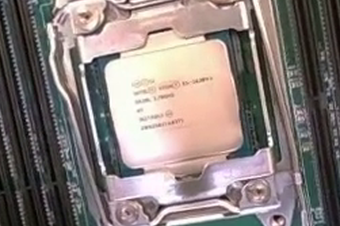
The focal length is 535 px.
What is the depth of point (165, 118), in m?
0.181
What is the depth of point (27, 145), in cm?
19.3
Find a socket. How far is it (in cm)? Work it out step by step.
Location: (172, 123)
Edges: (72, 127), (285, 78)
Apparent span = √((285 - 72)² + (127 - 78)²) = 219 px
True span ≈ 7.5 cm
Depth = focal length · true span / apparent span = 535 · 7.5 / 219 = 18.3 cm
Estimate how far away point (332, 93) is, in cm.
17.6
